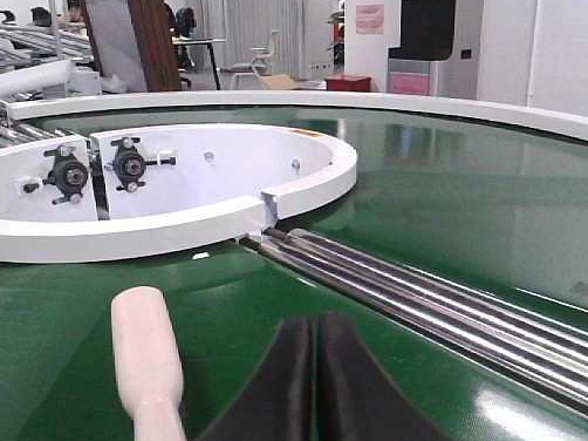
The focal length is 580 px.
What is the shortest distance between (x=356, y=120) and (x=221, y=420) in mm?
1385

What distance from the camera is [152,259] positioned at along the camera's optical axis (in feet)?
2.081

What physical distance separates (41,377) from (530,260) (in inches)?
18.77

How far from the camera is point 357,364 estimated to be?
9.8 centimetres

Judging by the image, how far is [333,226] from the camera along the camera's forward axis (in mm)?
730

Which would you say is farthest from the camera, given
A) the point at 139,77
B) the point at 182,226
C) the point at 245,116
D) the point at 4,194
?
the point at 139,77

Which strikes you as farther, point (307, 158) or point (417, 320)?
point (307, 158)

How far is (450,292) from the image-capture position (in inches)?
21.63

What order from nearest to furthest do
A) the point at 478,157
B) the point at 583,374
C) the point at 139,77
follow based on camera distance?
the point at 583,374 → the point at 478,157 → the point at 139,77

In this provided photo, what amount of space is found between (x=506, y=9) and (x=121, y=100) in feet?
8.826

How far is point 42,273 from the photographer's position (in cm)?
60.8

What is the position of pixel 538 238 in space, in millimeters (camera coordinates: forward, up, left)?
(666, -21, -283)

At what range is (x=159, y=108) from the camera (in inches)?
66.21

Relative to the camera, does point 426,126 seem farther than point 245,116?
No

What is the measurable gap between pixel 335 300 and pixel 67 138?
2.361 ft

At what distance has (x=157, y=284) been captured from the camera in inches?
22.90

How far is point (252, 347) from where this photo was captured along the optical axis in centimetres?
47.0

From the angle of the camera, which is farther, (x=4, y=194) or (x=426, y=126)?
(x=426, y=126)

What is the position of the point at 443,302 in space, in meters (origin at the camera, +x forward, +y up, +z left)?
(0.530, -0.075, -0.137)

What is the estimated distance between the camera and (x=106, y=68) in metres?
2.350

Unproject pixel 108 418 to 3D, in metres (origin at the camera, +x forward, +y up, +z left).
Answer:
(0.389, -0.130, 0.122)

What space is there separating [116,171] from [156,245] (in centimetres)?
53.7

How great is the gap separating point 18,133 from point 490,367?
1.253 m
